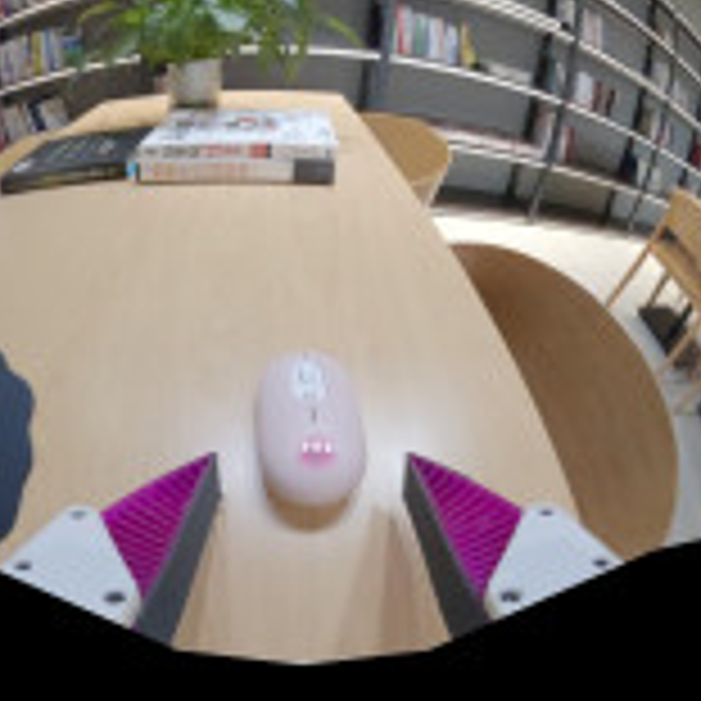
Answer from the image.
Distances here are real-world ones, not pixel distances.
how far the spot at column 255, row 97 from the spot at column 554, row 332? about 871mm
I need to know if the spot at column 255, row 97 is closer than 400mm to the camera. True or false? false
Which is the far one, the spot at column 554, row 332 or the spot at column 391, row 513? the spot at column 554, row 332
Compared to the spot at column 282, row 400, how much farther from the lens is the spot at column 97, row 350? about 33mm
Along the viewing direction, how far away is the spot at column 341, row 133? about 665mm
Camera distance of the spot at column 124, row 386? about 236mm
